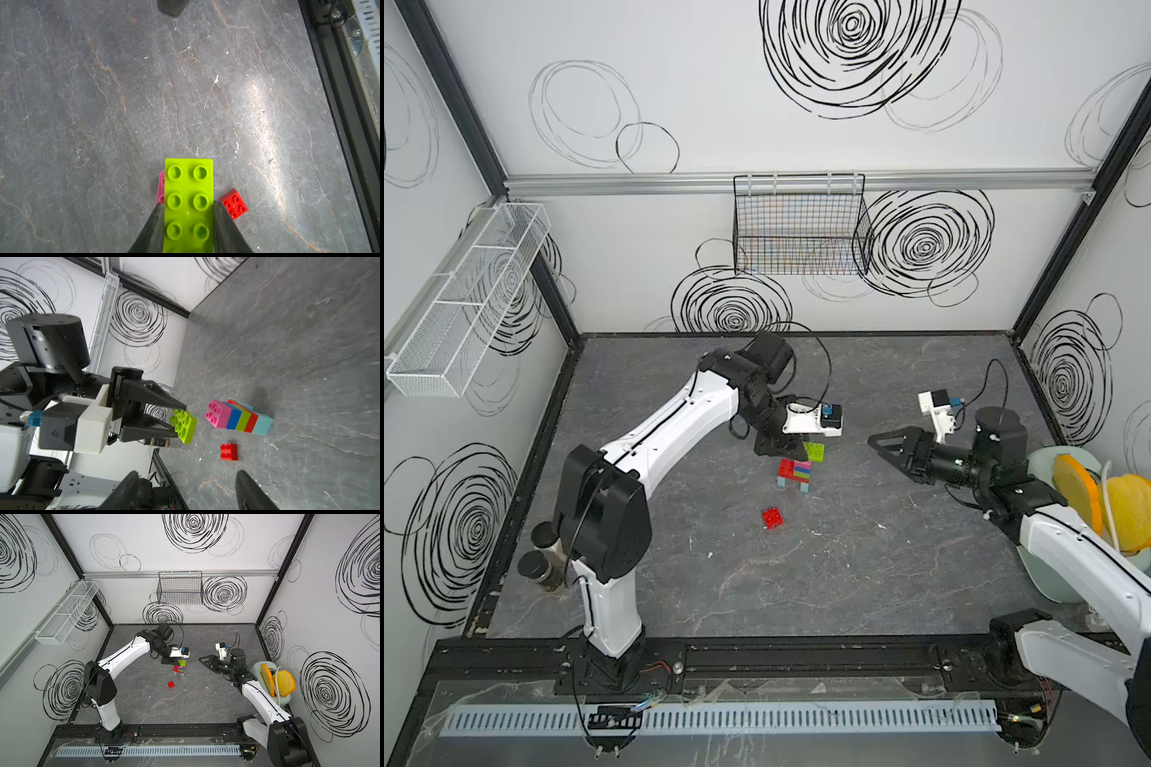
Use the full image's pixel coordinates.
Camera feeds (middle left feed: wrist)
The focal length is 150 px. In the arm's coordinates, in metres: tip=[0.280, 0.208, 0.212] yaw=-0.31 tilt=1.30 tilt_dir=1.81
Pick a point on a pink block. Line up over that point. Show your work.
Pink block: pixel (217, 414)
Spot straight below the gripper: (340, 477)
Gap right in the picture ≈ -0.075 m
Gap up in the picture ≈ 0.078 m
Picture right, in the arm's axes = (cos(yaw), sin(yaw)) = (cos(-0.31), sin(-0.31)) = (0.952, -0.305)
Picture up, in the arm's axes = (-sin(yaw), cos(yaw)) = (0.305, 0.952)
Move = gap right * picture right + gap up * picture up = -0.075 * (0.952, -0.305) + 0.078 * (0.305, 0.952) = (-0.048, 0.097) m
Target = tip + move = (0.280, 0.208) + (-0.048, 0.097) = (0.232, 0.305) m
Length of the move = sqrt((-0.048)^2 + 0.097^2) = 0.108 m
Lined up before the move (within 0.02 m)? 0.108 >= 0.02, so no
